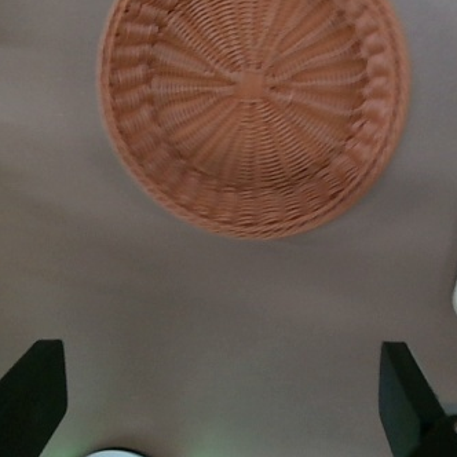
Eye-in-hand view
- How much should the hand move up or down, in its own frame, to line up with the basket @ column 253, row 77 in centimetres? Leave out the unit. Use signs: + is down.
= -8.9
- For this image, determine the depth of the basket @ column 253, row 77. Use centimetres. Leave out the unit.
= 53.3
